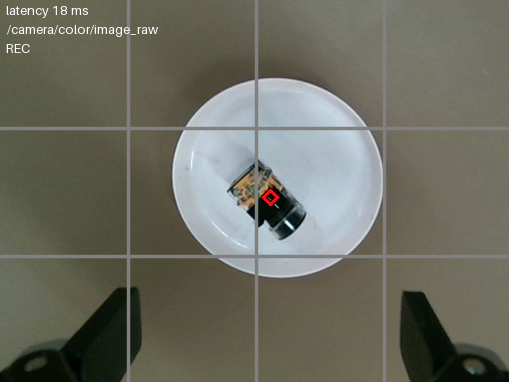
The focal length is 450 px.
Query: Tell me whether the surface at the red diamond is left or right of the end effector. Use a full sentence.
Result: The surface at the red diamond lies to the gripper's left.
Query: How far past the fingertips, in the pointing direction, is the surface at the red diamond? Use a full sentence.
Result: Measured along the approach axis, the fingertips are short of the surface at the red diamond by 8.5 inches.
